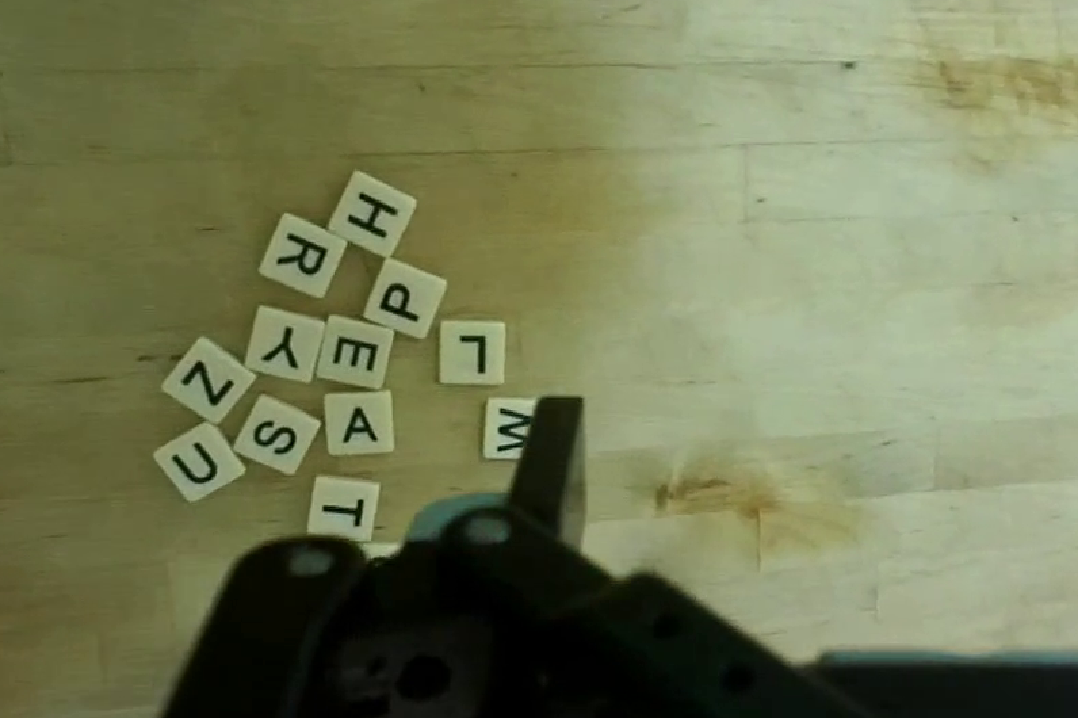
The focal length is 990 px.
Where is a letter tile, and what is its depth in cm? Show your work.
Location: (356, 354)
Opposite edges: (322, 345), (388, 360)
Size in the image = sqrt((388 - 322)**2 + (360 - 345)**2) = 68 px
Actual size ~ 1.9 cm
Depth = focal length * actual size / size in the image = 990 * 1.9 / 68 = 27.7 cm
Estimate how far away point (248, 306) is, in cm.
28.2
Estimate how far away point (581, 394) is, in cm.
30.6
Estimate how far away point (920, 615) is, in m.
0.35
